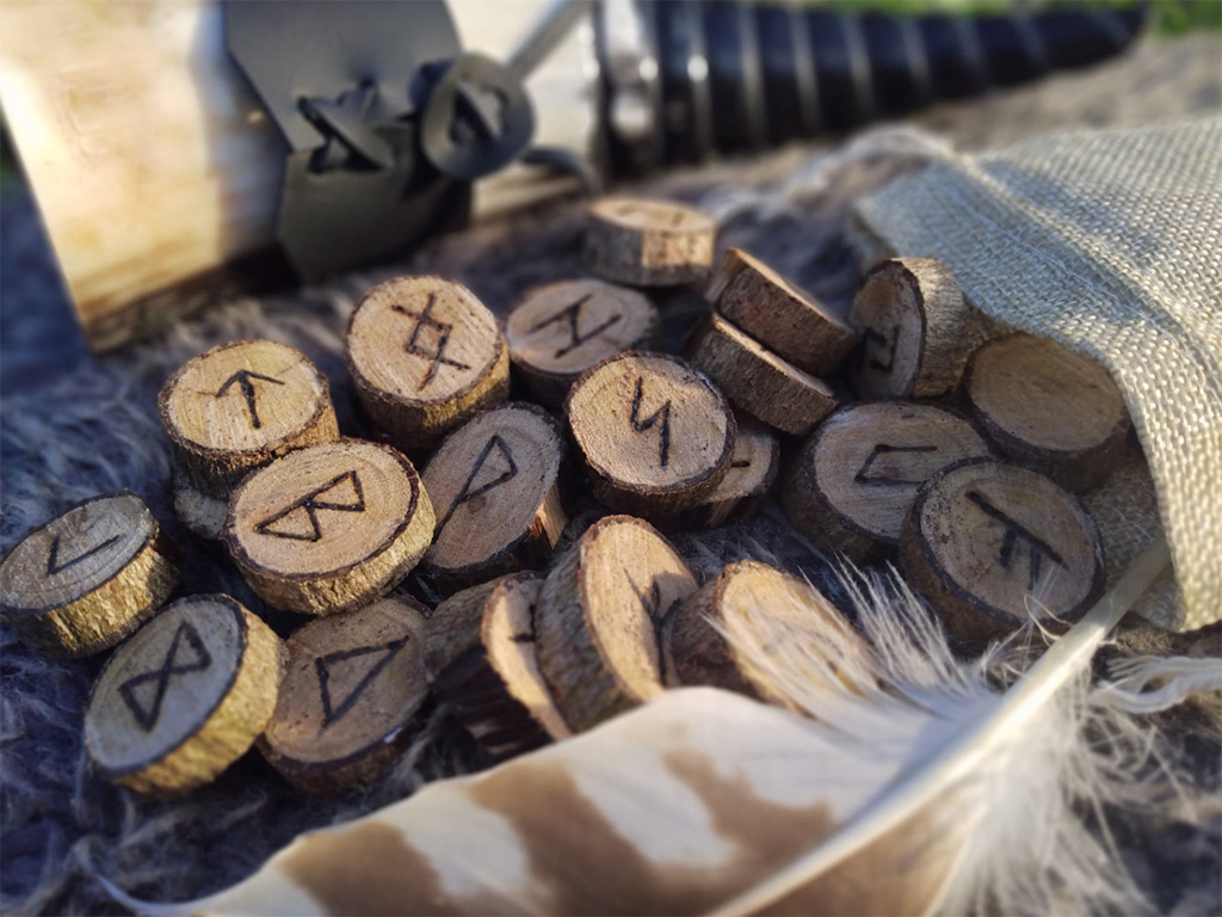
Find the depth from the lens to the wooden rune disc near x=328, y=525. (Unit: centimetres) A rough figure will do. Its depth is about 18 cm.
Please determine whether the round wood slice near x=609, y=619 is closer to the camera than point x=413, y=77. Yes.
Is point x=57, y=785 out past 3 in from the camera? Yes.
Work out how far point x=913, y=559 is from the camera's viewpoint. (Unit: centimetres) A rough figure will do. 18 cm, roughly.
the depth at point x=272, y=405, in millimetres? I'd say 191 mm.
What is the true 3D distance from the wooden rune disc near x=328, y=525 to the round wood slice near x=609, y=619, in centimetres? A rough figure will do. Around 4 cm.
